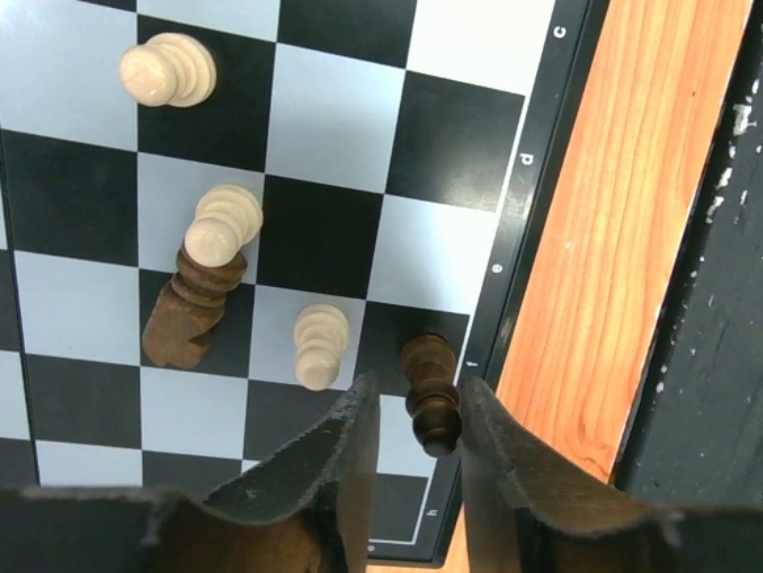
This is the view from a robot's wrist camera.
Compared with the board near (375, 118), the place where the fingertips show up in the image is lower.
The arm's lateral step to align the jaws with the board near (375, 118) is 1.2 cm left.
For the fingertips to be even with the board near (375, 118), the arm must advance 5.1 cm.
